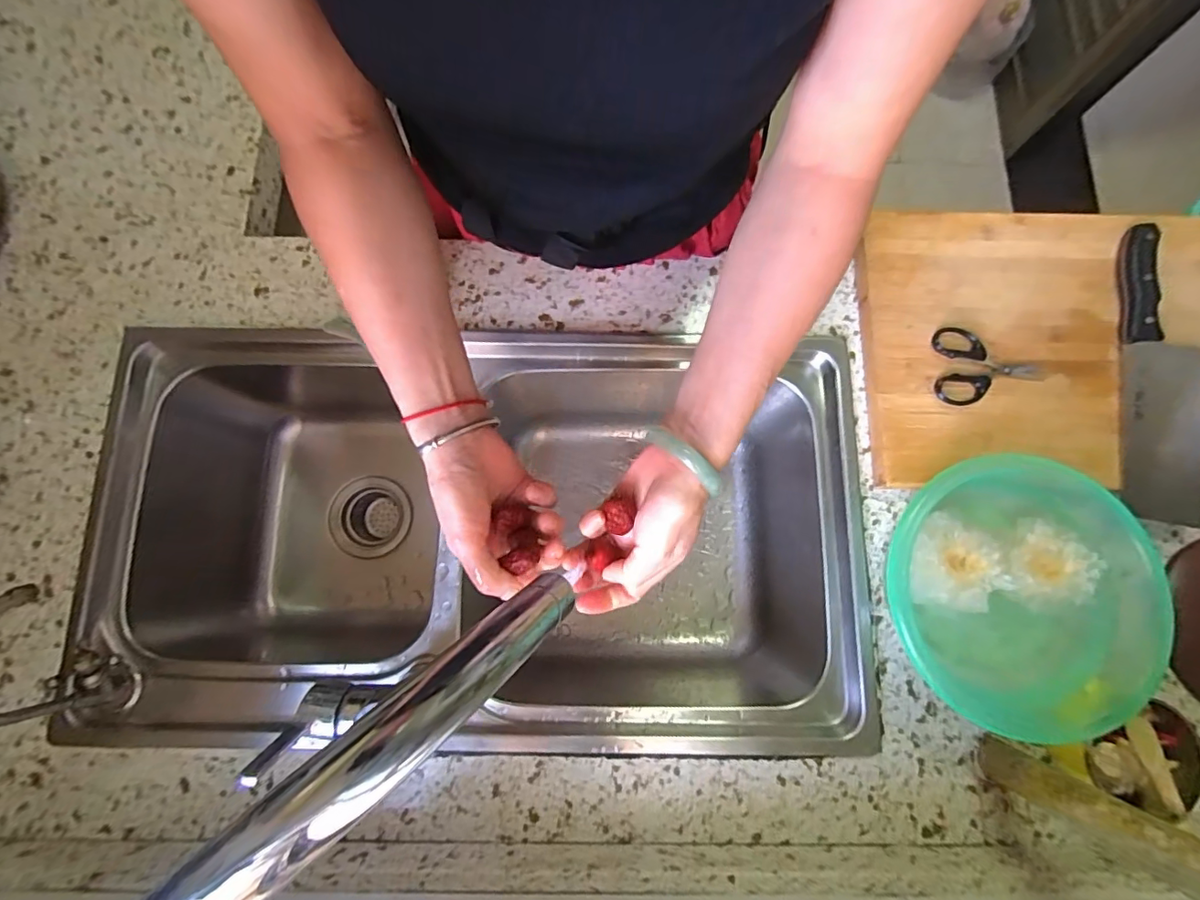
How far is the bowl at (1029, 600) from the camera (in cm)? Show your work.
Edge pixels: (1027, 454), (1027, 743)
True span ≈ 25.7 cm
Span in pixels = 743 - 454 = 289 px
Focal length ≈ 520 px
Distance from the camera = focal length × true span / span in pixels = 520 × 25.7 / 289 = 46.2 cm
